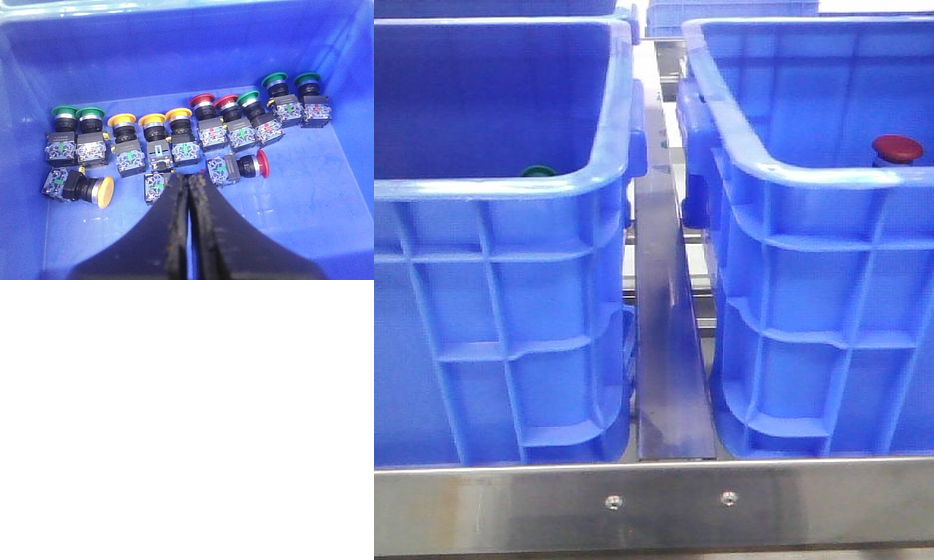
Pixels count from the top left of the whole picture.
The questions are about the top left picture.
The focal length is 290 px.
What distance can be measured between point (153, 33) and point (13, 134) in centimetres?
18.3

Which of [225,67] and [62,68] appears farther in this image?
[225,67]

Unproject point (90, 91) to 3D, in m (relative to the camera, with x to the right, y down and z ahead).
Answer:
(-0.134, -0.050, 0.399)

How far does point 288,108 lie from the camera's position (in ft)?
1.312

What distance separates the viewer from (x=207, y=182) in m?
0.105

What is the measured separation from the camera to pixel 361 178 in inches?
14.72

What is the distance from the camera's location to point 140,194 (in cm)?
37.0

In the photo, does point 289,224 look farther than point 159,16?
Yes

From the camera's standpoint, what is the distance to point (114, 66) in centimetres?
36.2

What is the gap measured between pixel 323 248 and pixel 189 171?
0.186 meters

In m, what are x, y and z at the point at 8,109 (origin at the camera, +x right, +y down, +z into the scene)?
(-0.182, -0.017, 0.295)

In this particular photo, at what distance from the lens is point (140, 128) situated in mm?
403

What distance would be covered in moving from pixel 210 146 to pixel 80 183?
0.167 metres

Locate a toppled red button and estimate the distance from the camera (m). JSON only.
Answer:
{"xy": [248, 166], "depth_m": 0.365}

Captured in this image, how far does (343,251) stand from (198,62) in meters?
0.293

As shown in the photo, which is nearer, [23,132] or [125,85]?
[23,132]

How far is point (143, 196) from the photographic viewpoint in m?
0.369

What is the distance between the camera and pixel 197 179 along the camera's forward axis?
0.107 metres
